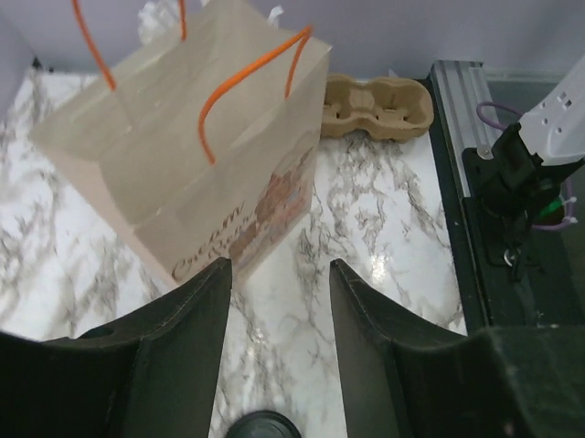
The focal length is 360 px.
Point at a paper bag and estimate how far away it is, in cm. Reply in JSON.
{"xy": [187, 145], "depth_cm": 39.4}
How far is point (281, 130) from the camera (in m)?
0.285
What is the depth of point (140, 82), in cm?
29.0
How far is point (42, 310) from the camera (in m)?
0.450
